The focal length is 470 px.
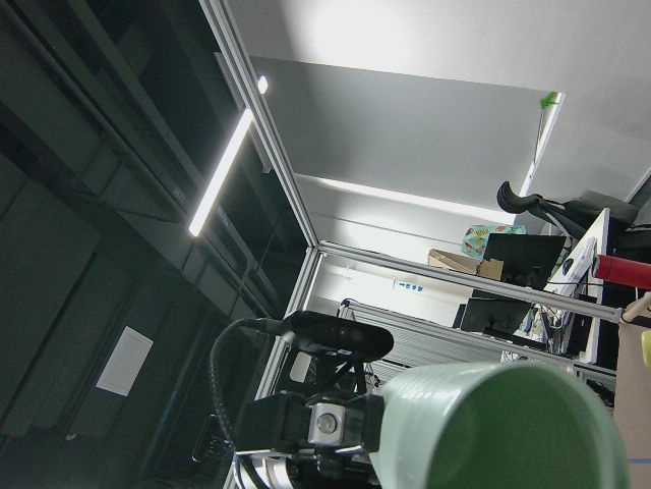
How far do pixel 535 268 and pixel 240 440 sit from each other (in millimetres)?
2173

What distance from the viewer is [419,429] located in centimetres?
17.4

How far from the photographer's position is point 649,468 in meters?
0.981

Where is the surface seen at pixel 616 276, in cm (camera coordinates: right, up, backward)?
(76.0, -8.8, -122.2)

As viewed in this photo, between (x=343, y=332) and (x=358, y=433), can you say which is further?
(x=343, y=332)

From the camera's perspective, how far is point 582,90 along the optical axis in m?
3.071

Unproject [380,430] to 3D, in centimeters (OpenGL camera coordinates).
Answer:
(2.5, -8.3, -20.9)

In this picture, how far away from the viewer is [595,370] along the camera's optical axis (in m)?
1.828

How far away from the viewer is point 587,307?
1336mm

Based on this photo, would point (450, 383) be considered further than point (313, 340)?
No

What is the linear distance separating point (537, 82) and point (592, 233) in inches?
53.21

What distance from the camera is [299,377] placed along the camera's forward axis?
38.0 cm

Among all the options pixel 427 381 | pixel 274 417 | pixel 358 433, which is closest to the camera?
pixel 427 381

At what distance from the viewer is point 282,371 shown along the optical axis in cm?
37.8

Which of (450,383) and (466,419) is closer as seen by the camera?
(450,383)

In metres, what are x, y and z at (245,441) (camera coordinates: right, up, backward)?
(-0.047, -0.117, -0.276)

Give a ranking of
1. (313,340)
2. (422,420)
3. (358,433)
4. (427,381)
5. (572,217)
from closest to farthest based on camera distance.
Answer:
(422,420), (427,381), (358,433), (313,340), (572,217)

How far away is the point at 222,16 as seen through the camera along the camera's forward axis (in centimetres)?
84.1

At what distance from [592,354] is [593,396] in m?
1.952

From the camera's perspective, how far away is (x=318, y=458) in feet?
0.864

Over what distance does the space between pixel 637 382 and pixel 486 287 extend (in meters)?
0.442

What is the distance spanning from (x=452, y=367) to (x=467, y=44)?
10.674 ft

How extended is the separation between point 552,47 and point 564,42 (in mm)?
70
